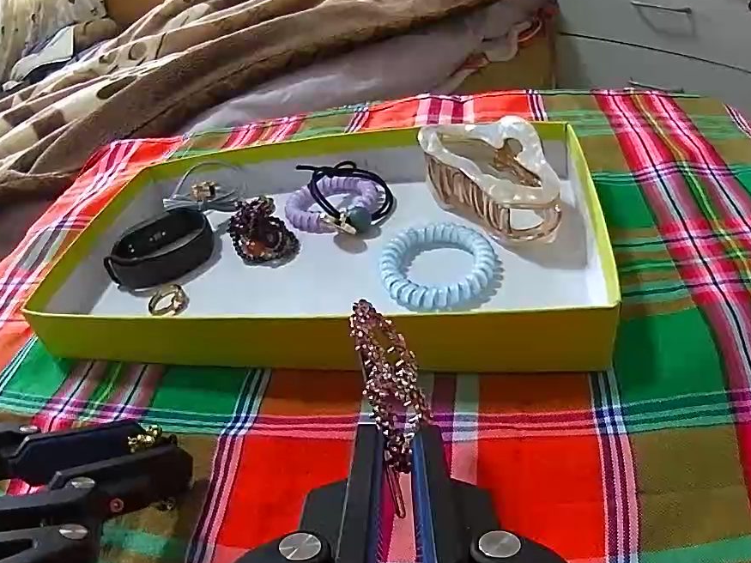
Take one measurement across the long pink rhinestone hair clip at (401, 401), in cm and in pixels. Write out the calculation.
Real size: about 1.4 cm
Edges: (371, 410), (423, 396)
Size in pixels = sqrt((423 - 371)^2 + (410 - 396)^2) = 54 px
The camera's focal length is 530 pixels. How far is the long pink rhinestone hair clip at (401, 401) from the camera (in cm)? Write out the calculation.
Distance = focal length * real size / size in pixels = 530 * 1.4 / 54 = 13.7 cm
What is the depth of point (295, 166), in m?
0.316
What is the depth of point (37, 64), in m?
1.778
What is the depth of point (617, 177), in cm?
28.5
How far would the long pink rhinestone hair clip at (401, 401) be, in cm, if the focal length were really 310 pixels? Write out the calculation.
Distance = focal length * real size / size in pixels = 310 * 1.4 / 54 = 8.0 cm
